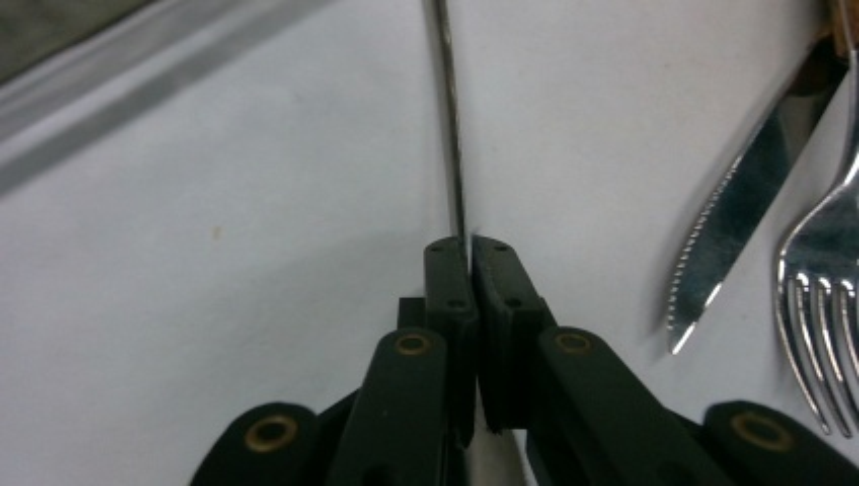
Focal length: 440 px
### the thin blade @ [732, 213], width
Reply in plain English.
Around 0.015 m across.

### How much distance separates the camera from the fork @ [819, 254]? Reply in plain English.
That's 0.126 m.

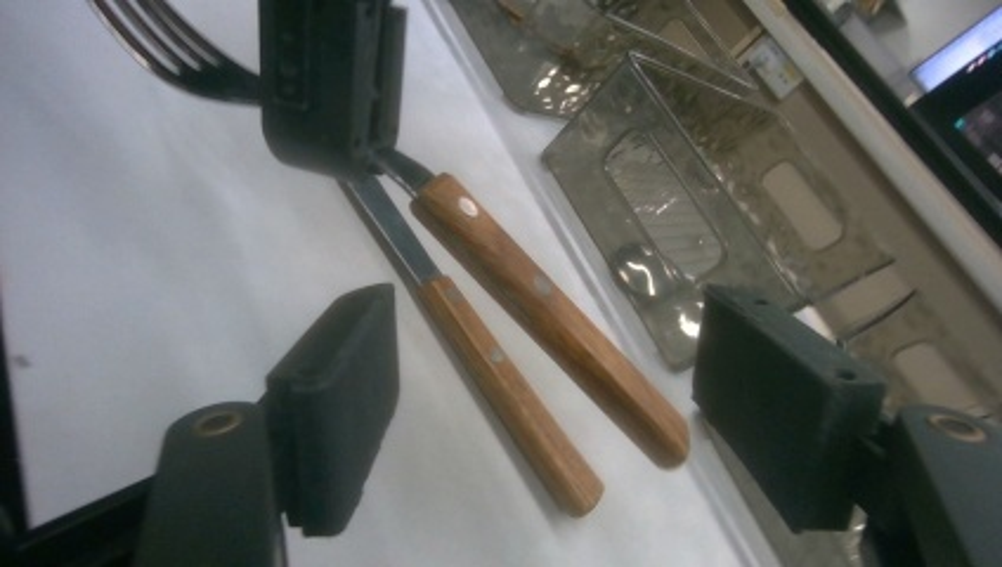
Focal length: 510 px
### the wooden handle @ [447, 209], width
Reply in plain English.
Around 0.014 m across.

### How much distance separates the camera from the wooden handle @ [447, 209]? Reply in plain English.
That's 0.126 m.

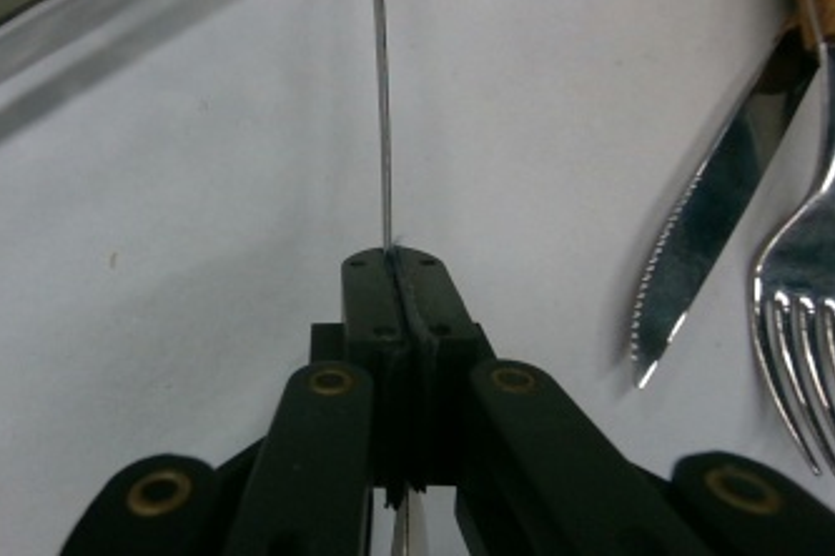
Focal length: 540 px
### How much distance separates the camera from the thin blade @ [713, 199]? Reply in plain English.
That's 0.140 m.

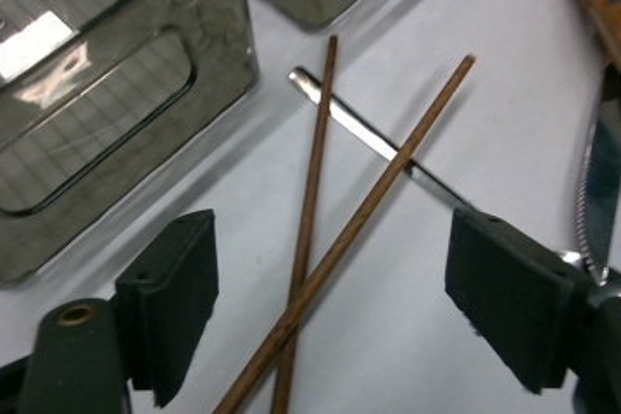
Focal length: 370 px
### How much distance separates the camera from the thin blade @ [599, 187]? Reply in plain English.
That's 0.160 m.

